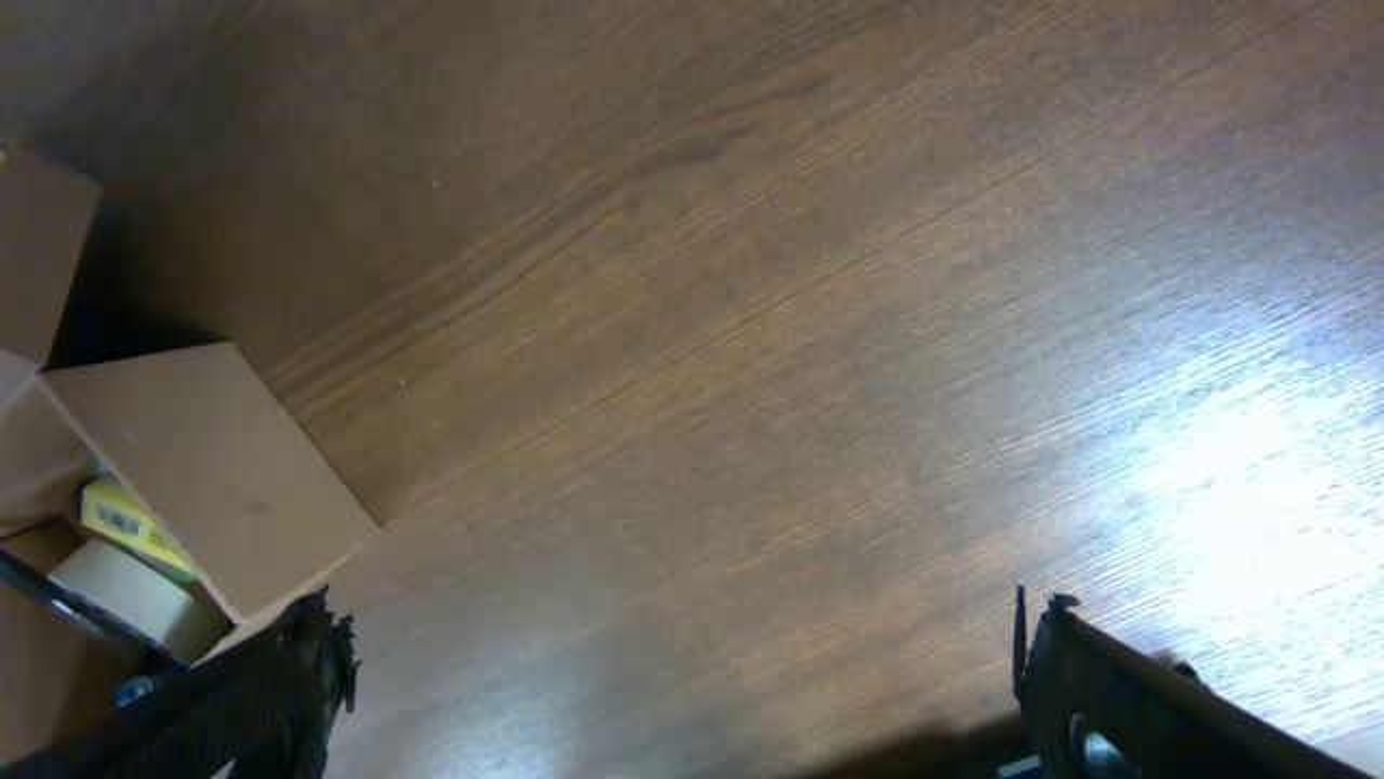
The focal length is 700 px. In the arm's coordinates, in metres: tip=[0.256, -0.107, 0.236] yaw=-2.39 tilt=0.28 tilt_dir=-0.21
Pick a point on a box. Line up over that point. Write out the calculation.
Box: at (176, 412)
Going straight down, the gripper lands at: (774, 360)
Offset right in the picture ≈ -0.277 m
Offset up in the picture ≈ -0.025 m
Picture right, in the arm's axes = (cos(yaw), sin(yaw)) = (cos(-2.39), sin(-2.39)) = (-0.731, -0.683)
Picture up, in the arm's axes = (-sin(yaw), cos(yaw)) = (0.683, -0.731)
Move = offset right × picture right + offset up × picture up = -0.277 × (-0.731, -0.683) + (-0.025) × (0.683, -0.731) = (0.185, 0.207) m
Goal = tip + move = (0.256, -0.107) + (0.185, 0.207) = (0.441, 0.100) m
Distance to move = √(0.185² + 0.207²) = 0.278 m
Lined up to begin with (within 0.02 m)? 0.278 ≥ 0.02, so no
